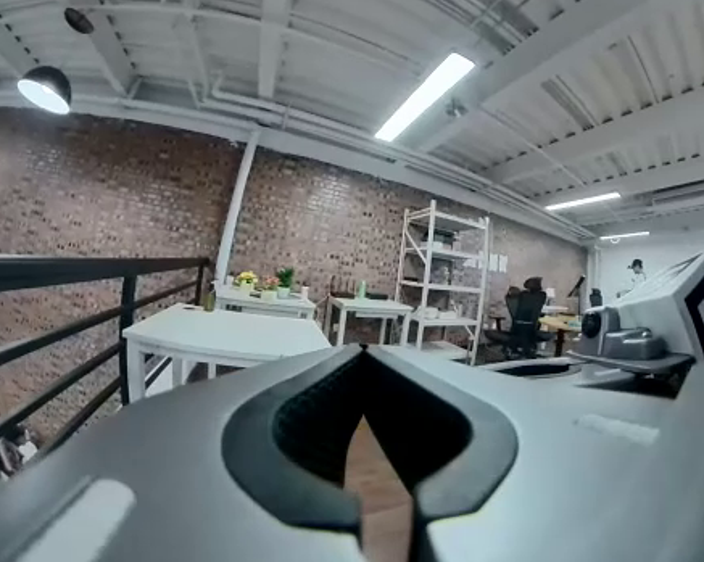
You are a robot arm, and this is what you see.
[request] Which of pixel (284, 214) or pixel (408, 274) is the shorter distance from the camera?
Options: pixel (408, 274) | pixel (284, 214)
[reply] pixel (284, 214)
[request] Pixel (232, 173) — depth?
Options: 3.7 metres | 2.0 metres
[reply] 2.0 metres
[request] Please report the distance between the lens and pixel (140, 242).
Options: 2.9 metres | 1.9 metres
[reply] 1.9 metres
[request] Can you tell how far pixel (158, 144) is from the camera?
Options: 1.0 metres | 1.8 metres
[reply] 1.8 metres
